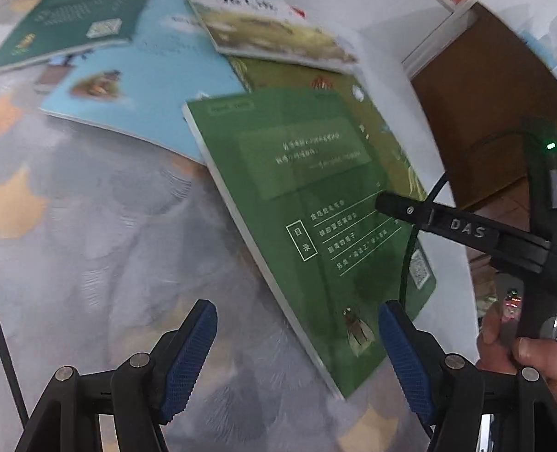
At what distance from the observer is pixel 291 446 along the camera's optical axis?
0.539 feet

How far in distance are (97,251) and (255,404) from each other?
151 mm

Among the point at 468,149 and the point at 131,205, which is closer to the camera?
the point at 131,205

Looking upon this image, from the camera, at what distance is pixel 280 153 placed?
0.765 feet

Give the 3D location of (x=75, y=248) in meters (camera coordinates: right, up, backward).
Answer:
(-0.138, -0.014, -0.155)

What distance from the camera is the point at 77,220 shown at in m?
0.161

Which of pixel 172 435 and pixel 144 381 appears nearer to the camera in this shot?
pixel 144 381

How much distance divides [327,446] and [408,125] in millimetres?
467

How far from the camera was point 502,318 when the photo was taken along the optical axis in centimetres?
13.5

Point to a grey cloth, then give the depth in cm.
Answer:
[68,209], 16.0 cm

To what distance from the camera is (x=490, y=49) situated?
339 mm

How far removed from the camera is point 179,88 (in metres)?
0.215

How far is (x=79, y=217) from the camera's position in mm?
163

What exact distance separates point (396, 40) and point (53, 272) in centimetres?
65.9

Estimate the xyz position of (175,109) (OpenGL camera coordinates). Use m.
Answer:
(-0.085, 0.094, -0.206)

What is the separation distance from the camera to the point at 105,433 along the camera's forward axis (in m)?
0.117

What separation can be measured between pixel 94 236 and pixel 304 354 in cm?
17.7

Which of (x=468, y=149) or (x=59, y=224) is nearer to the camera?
(x=59, y=224)
